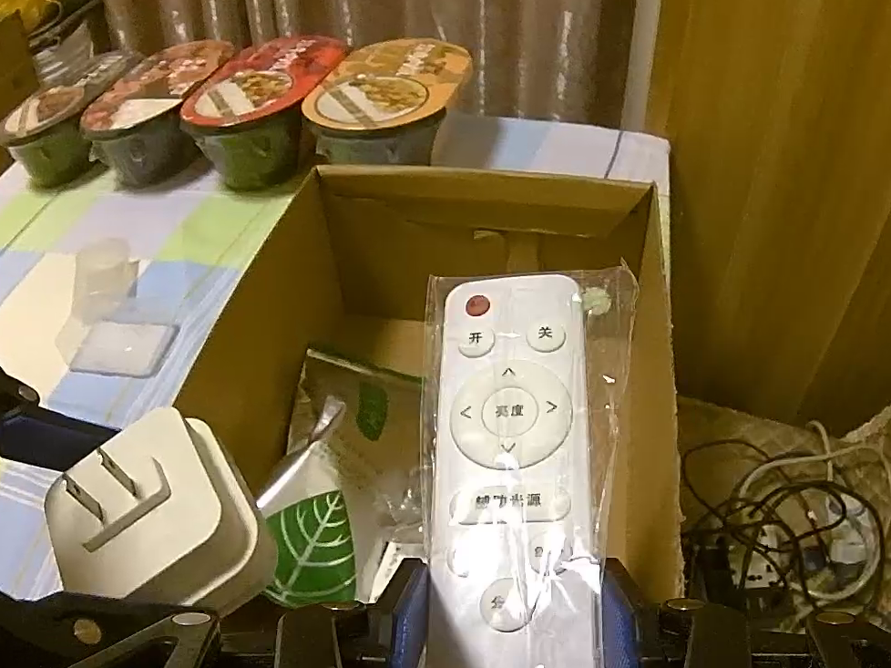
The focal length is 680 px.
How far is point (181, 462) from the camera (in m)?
0.17
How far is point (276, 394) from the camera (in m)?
0.38
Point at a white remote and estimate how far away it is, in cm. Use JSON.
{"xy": [510, 523], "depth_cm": 14.8}
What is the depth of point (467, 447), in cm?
15.9
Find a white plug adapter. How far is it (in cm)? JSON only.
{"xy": [156, 519], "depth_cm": 16.3}
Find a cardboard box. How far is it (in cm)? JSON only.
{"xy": [343, 268], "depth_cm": 44.6}
